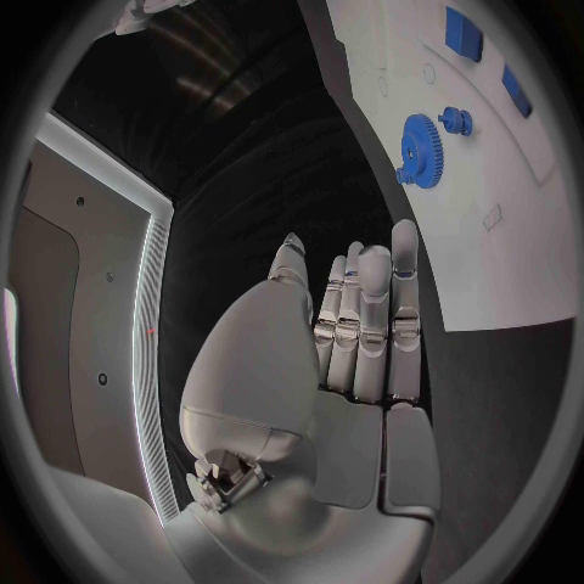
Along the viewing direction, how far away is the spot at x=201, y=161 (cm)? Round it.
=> Around 85 cm
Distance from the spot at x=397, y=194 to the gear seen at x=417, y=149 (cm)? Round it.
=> Around 17 cm
